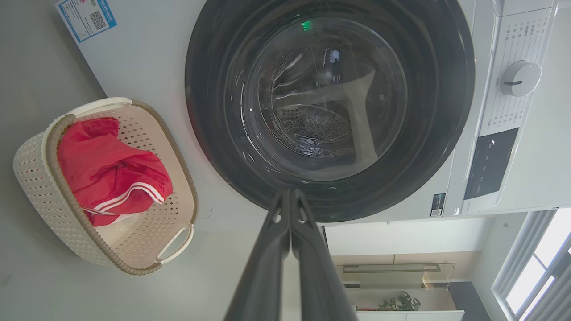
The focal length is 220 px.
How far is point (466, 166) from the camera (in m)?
0.337
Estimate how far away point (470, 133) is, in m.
0.302
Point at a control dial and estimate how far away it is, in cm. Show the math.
Position in the image: (519, 78)
Edge pixels: (518, 96), (524, 60)
Size in pixels = √((524 − 518)² + (96 − 60)²) = 36 px
Actual size ≈ 4.4 cm
Distance = focal length × actual size ÷ size in pixels = 220 × 4.4 ÷ 36 = 26.9 cm
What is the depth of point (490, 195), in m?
0.374
